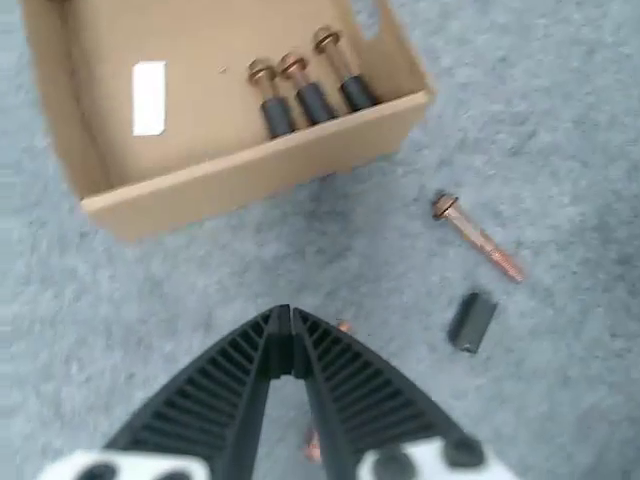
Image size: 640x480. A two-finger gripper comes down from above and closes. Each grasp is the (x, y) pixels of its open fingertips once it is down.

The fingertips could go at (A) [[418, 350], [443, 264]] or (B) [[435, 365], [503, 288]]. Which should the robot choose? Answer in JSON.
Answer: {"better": "B", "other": "misses"}

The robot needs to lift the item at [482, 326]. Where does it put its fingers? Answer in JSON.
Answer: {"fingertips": [[440, 308], [496, 338]]}

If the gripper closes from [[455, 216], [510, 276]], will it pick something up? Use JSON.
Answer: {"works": false, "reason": "too_narrow"}

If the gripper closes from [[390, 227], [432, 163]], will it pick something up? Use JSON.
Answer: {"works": false, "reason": "misses"}

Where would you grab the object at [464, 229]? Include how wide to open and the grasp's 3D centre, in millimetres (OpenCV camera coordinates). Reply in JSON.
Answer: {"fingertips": [[464, 259], [490, 222]], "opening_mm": 32, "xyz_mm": [104, 0, 295]}

